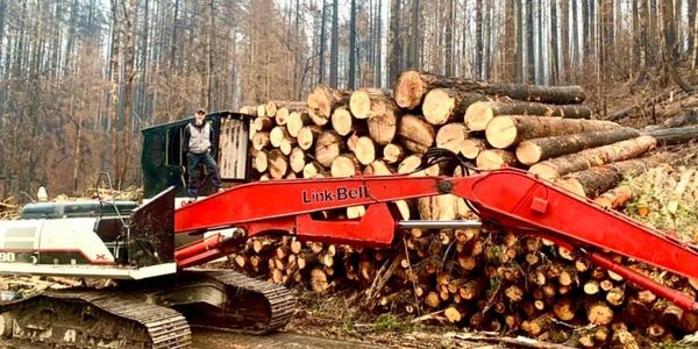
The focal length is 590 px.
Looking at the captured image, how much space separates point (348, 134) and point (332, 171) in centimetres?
56

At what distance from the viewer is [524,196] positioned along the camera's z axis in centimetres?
432

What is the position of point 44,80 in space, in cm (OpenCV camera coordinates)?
(-1827, -563, 3569)

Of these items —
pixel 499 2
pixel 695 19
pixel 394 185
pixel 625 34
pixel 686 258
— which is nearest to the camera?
pixel 686 258

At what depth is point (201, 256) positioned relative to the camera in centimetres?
611

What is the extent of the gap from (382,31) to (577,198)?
42.8 meters

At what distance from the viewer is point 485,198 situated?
14.7 feet

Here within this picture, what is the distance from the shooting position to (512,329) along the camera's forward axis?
656cm

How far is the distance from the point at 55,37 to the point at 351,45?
80.9 feet

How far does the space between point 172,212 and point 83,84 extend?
1390 inches

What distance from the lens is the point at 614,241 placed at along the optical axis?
404 cm

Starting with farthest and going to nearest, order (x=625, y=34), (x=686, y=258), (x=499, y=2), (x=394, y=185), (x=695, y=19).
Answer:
(x=499, y=2), (x=625, y=34), (x=695, y=19), (x=394, y=185), (x=686, y=258)

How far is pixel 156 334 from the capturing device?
5285 millimetres

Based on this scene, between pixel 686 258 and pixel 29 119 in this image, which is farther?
pixel 29 119

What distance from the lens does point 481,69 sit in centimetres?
2931

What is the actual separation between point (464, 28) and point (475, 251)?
105ft

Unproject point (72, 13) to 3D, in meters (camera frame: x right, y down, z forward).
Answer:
(-22.35, -13.04, 48.06)

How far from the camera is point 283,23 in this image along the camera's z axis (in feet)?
135

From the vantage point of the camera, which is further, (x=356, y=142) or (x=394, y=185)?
(x=356, y=142)

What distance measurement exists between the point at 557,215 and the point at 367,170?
3827 mm

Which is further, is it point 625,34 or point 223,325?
point 625,34

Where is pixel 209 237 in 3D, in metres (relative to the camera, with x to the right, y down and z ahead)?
(-1.40, 0.64, 5.99)

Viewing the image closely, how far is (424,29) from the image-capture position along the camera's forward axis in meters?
39.0
